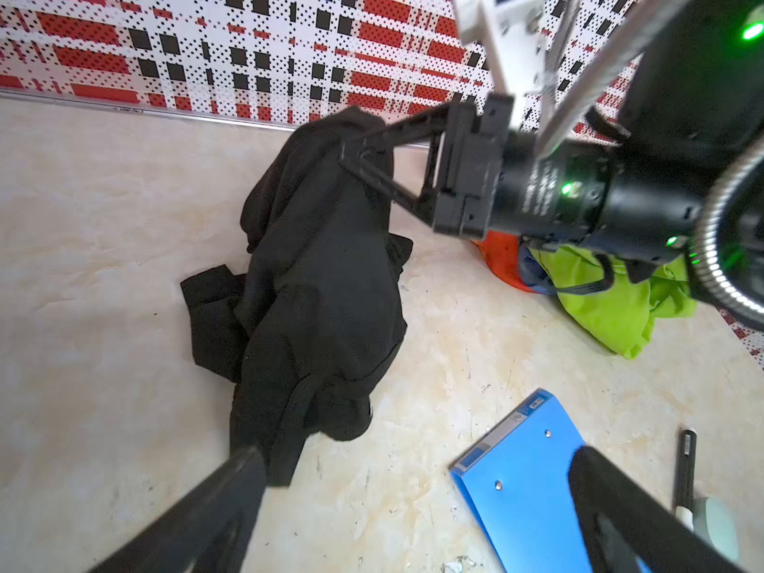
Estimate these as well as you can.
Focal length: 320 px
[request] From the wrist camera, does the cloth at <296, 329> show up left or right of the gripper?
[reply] With the gripper as reference, the cloth at <296, 329> sits to the left.
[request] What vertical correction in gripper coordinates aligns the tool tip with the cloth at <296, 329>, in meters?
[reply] For the arm to point straight at the cloth at <296, 329>, its up/down shift in the tool frame is 0.044 meters down.
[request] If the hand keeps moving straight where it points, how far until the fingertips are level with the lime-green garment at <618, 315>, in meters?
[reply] The approach depth from the fingertips to the lime-green garment at <618, 315> is about 0.303 meters.
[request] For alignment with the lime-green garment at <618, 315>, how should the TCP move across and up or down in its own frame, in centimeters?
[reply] To center the lime-green garment at <618, 315> on the tool axis, the gripper moves 27.7 centimeters right and 14.2 centimeters down.
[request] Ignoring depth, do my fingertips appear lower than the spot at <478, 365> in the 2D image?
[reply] Yes.
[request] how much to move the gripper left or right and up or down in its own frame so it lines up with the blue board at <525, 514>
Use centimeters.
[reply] The sideways and vertical offset from the gripper's axis to the blue board at <525, 514> is 10.9 centimeters right and 23.8 centimeters down.
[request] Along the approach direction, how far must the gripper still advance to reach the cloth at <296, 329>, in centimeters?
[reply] Along the gripper's pointing direction, the cloth at <296, 329> lies ahead of the fingertips by 13.3 centimeters.
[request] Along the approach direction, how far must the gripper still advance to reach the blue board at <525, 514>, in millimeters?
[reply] Measured along the approach axis, the fingertips are short of the blue board at <525, 514> by 121 millimeters.
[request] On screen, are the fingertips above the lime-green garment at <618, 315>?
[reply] No.
